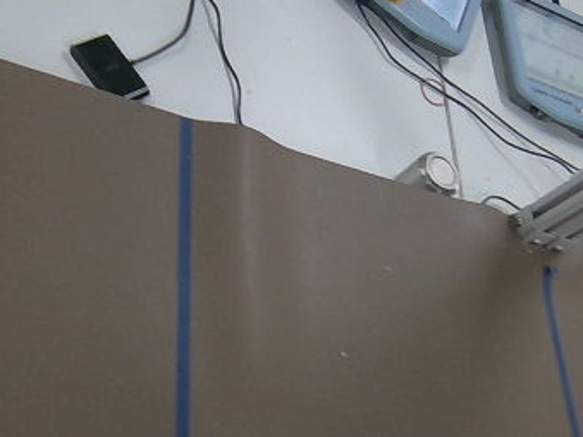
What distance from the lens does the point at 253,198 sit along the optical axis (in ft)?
2.209

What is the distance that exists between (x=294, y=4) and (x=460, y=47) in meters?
0.239

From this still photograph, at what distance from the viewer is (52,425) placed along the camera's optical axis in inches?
19.92

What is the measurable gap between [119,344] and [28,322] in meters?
0.063

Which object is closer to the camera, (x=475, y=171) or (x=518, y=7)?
(x=475, y=171)

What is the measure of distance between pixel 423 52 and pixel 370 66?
9.8cm

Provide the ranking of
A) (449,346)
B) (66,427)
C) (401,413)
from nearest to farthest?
(66,427) → (401,413) → (449,346)

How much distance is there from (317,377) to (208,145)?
0.215 metres

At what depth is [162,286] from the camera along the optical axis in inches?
23.33

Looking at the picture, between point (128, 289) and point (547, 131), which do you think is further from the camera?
point (547, 131)

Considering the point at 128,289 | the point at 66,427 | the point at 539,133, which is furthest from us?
the point at 539,133

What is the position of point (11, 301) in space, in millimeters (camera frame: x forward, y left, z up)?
(533, 189, -56)

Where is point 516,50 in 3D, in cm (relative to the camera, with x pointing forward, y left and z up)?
(113.8, -31.5, 23.4)

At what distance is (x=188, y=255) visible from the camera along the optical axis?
2.023ft

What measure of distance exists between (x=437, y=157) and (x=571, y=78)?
0.433m

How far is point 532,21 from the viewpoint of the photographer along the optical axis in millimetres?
1192

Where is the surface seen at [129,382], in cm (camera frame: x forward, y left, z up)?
(54.4, 11.2, -11.3)

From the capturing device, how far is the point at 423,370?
0.671m

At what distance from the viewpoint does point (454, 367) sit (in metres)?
0.688

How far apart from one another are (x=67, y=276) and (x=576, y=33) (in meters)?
0.951

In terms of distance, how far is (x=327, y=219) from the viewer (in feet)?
2.301

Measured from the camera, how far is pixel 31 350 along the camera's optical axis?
524mm

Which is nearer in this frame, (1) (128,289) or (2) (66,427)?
(2) (66,427)
